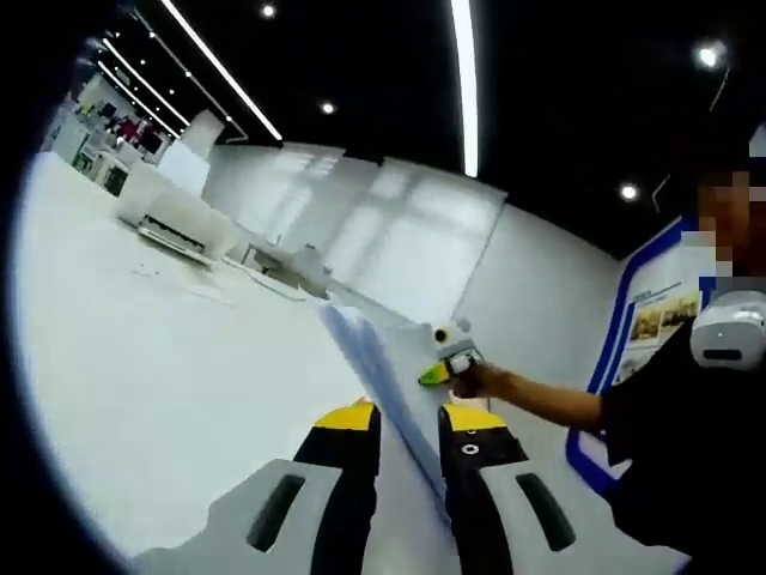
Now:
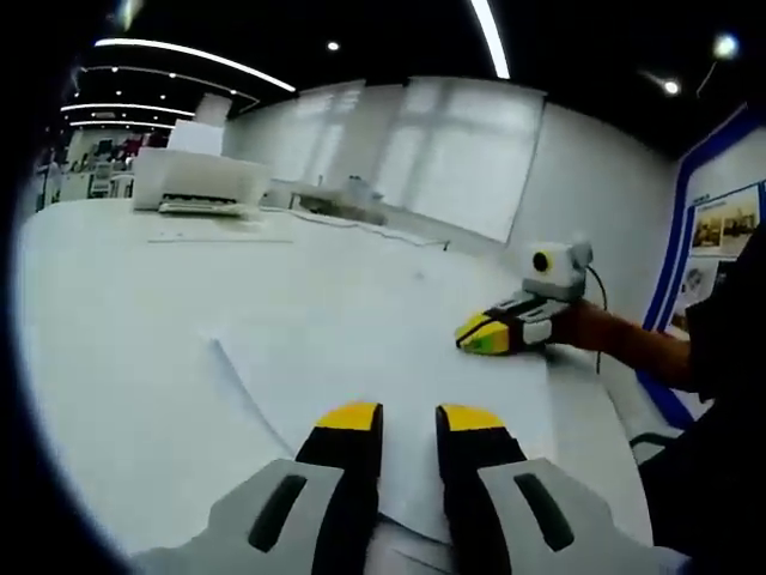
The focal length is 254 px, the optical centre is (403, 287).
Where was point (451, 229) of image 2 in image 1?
[391, 315]
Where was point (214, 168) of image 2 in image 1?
[194, 213]
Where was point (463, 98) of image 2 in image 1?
[428, 192]
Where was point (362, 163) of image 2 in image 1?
[320, 233]
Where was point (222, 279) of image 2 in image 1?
[194, 339]
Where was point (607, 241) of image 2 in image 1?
[544, 337]
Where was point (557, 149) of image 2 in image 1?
[507, 248]
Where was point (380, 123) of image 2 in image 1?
[347, 198]
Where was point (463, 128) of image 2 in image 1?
[423, 219]
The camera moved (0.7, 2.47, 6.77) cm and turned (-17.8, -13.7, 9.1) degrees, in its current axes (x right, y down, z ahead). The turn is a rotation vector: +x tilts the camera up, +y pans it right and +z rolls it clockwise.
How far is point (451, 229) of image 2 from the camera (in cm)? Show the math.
In image 1: (391, 315)
Lens distortion: small
With the camera's turn undone = (391, 315) rotated by (17.8, 13.7, -9.1) degrees = (451, 232)
Shift in y = 232 - 229 = 3 px, too small to triangulate
Estimated depth ≈ 242.6 cm
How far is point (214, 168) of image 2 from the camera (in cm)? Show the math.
In image 1: (194, 213)
Lens distortion: too large to triangulate
Estimated depth ≈ 44.8 cm
